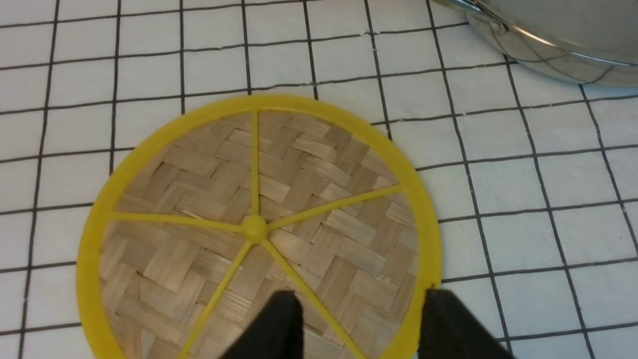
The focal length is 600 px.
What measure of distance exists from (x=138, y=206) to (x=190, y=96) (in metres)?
0.10

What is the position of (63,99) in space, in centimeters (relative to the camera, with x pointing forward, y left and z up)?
(43.4, 17.9, 5.6)

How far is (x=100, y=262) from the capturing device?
1.186ft

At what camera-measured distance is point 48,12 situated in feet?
1.54

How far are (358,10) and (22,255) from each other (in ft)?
0.95

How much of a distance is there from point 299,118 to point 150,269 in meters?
0.13

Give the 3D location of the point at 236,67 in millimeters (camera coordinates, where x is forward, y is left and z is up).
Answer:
(442, 60, 82)

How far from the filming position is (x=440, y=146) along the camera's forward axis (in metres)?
0.41

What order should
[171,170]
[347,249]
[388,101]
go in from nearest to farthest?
[347,249]
[171,170]
[388,101]

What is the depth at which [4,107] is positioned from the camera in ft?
1.42

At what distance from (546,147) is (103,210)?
29.1 centimetres

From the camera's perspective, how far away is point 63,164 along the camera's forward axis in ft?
1.35

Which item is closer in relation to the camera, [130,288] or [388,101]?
[130,288]

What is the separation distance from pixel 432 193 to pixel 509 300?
3.27 inches

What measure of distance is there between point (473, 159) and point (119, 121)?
244 millimetres

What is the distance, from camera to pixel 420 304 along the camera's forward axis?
34.0 cm

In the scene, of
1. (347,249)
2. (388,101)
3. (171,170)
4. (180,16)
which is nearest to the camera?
(347,249)

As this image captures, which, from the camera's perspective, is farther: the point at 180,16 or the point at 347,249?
the point at 180,16

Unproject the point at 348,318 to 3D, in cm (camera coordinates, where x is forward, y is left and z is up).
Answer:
(33.3, -1.7, -7.8)

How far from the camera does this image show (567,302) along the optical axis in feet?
1.17

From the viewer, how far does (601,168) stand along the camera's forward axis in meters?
0.39

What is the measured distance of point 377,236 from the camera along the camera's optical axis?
0.35 meters

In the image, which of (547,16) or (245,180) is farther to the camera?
(547,16)
